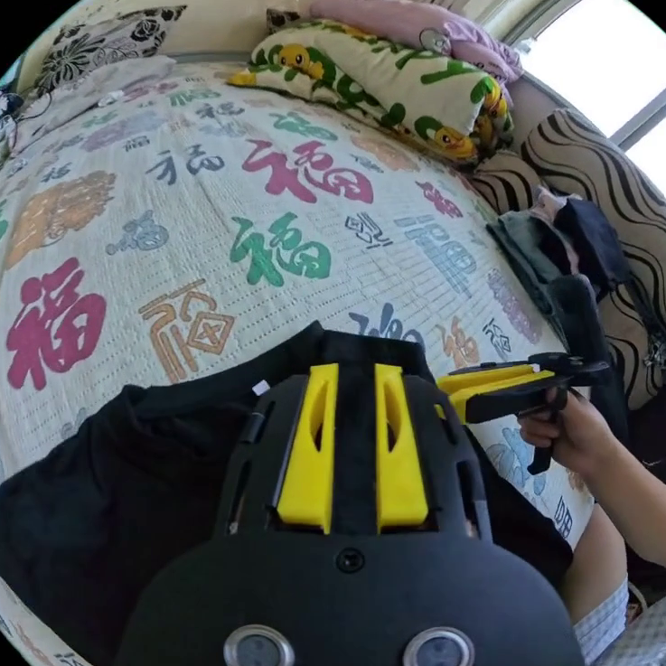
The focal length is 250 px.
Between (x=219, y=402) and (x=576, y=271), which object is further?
(x=576, y=271)

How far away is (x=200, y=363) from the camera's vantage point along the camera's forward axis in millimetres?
229

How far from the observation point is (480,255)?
21.64 inches

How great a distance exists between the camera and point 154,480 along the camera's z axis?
165mm

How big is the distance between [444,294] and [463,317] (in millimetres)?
51

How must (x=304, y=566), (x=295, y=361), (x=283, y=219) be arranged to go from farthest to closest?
(x=283, y=219), (x=295, y=361), (x=304, y=566)

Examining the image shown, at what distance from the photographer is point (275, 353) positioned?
0.248 metres

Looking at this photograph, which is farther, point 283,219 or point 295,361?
point 283,219

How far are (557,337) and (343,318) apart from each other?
68.5cm

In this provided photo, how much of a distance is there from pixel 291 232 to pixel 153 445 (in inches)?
11.89

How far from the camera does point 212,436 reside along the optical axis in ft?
0.642

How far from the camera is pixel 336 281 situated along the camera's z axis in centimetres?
32.7

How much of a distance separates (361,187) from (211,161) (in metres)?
0.295

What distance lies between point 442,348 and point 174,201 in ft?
1.459

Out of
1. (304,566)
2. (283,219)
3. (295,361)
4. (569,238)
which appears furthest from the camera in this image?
(569,238)

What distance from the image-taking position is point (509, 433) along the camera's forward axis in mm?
318

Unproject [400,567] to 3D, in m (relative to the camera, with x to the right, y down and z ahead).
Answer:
(0.013, 0.049, 0.038)

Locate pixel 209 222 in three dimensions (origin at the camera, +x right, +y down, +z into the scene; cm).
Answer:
(-16.8, -15.1, 30.9)

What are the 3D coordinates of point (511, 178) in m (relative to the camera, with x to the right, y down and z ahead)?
(0.672, -0.630, 0.743)

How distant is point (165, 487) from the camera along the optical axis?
0.542 feet

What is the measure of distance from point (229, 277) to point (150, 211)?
180 millimetres

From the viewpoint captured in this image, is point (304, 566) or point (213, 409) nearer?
point (304, 566)

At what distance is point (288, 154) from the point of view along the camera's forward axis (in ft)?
1.500
